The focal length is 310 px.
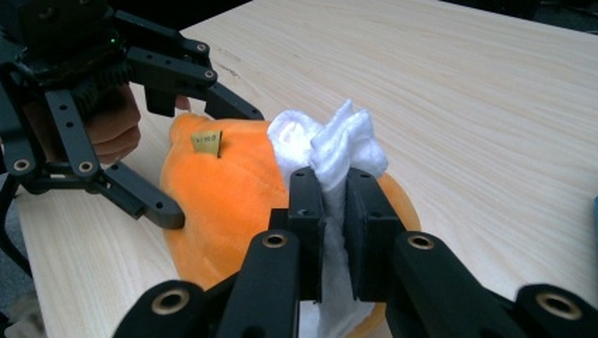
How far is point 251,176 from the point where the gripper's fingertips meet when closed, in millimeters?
27

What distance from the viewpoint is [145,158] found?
1.002 feet

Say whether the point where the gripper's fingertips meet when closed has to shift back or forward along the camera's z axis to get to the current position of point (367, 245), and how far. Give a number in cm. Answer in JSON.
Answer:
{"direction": "back", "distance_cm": 3.9}

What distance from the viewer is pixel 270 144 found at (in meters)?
0.124

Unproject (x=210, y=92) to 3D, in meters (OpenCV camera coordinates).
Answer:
(-0.051, -0.044, 0.177)

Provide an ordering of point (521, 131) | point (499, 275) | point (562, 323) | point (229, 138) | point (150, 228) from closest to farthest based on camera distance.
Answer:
1. point (562, 323)
2. point (229, 138)
3. point (499, 275)
4. point (150, 228)
5. point (521, 131)

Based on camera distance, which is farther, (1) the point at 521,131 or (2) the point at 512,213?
(1) the point at 521,131

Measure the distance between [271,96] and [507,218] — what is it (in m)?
0.254

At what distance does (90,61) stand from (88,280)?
0.160 meters

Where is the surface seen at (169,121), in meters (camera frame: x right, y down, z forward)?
(-0.143, -0.052, 0.341)

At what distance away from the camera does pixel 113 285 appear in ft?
0.715

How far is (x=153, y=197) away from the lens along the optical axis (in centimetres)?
13.8

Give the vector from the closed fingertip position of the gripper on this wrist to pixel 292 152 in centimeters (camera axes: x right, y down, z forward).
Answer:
(-1.1, -1.2, 0.0)

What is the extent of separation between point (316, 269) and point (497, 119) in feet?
0.946

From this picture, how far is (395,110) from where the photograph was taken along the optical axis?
31.1cm

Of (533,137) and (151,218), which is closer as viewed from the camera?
(151,218)

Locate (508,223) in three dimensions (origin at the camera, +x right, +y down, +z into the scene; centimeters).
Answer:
(14.9, 3.9, 21.6)

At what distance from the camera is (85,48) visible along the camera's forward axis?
15.8 centimetres

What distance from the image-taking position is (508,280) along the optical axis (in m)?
0.190

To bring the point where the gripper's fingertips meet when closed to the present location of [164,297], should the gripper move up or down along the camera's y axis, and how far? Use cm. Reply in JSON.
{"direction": "down", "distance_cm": 1.7}

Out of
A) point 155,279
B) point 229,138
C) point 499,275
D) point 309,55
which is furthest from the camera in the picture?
point 309,55

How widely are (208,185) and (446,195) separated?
191 mm

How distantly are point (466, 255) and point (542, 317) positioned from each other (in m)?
0.174

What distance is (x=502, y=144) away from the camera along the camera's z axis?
26.5 cm

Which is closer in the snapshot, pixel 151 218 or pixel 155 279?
pixel 151 218

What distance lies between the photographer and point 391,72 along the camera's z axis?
358mm

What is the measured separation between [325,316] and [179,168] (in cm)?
8.8
